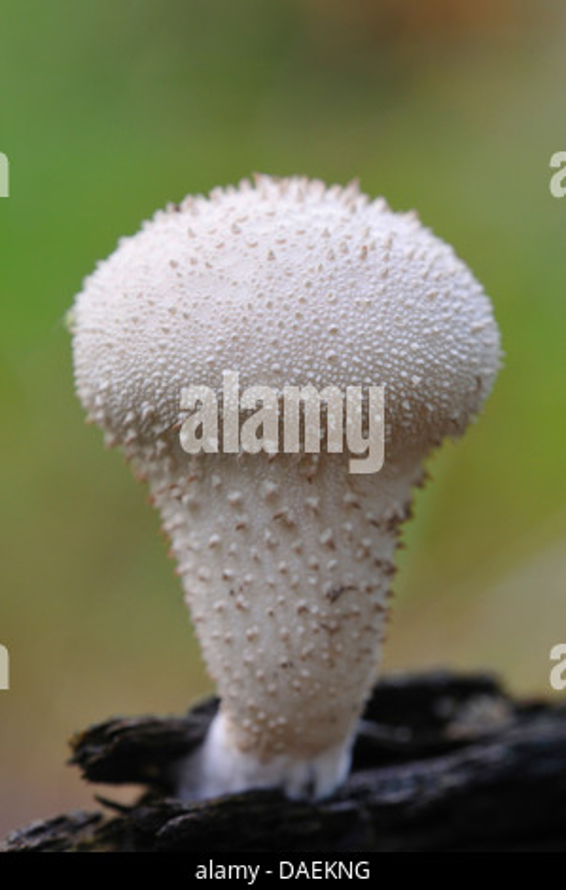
| the puffball mushroom major axis length (metres) | 0.055 |
| the puffball mushroom width, estimated (metres) | 0.032 |
